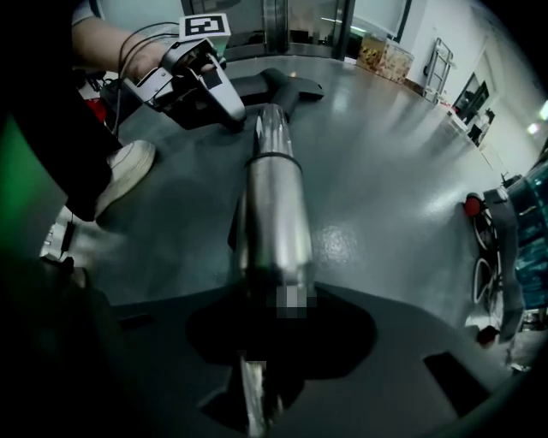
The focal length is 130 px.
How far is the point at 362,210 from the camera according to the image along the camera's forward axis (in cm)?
14.5

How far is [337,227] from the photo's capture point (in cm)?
14.3

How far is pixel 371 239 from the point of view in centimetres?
13.4

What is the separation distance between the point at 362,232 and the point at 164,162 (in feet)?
1.186

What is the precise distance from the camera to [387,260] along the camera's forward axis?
124mm

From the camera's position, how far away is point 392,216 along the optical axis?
0.139 m

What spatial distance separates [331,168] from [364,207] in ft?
0.235

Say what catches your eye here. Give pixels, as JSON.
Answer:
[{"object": "black floor nozzle", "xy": [287, 86]}, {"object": "shiny metal wand", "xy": [275, 205]}]

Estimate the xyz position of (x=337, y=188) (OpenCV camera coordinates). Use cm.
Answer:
(7.8, -3.7, 16.0)

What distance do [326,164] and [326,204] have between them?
0.065 m

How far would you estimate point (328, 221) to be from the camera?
146 mm

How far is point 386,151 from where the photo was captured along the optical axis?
0.184 m

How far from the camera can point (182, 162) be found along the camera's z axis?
19.4 cm

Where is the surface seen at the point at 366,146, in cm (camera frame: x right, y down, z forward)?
(15.6, -12.5, 18.8)

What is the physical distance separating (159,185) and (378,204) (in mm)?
353
